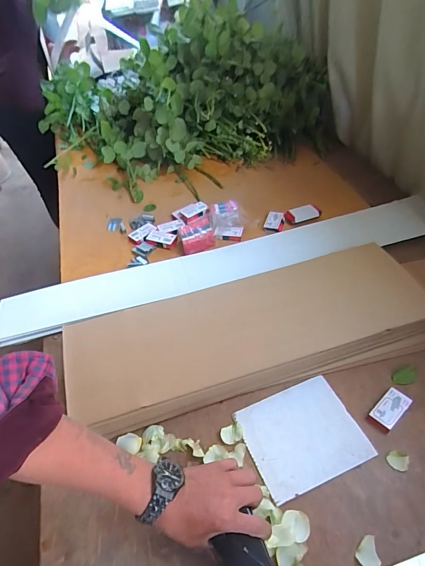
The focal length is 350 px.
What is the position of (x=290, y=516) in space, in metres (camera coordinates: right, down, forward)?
(0.107, 0.318, 0.428)

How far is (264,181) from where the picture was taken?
3.538 ft

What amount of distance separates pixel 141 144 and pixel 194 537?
1.053 metres

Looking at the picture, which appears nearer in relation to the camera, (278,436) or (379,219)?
(278,436)

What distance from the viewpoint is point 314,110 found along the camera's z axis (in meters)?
1.136

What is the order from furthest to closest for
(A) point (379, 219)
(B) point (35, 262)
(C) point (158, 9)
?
1. (B) point (35, 262)
2. (C) point (158, 9)
3. (A) point (379, 219)

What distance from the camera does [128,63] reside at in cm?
134.9

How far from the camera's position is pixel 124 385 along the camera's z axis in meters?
0.550

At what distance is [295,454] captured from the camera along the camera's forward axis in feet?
1.604

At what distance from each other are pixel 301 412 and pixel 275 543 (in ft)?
0.636

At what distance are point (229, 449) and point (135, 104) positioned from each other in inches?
43.58

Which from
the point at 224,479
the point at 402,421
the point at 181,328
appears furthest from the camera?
the point at 181,328

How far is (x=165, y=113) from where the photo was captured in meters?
1.058

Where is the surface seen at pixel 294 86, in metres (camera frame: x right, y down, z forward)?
(0.243, -0.557, 1.103)

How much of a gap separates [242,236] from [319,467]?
1.831ft

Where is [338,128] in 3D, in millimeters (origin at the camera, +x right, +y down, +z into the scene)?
(387, -461, 1137)

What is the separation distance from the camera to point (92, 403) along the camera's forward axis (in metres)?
0.526

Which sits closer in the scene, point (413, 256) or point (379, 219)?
point (413, 256)

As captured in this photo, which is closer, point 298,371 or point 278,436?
point 278,436

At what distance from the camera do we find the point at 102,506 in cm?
46.6

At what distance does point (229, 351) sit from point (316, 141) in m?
0.876

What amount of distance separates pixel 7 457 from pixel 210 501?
8.54 inches

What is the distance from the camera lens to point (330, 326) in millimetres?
586
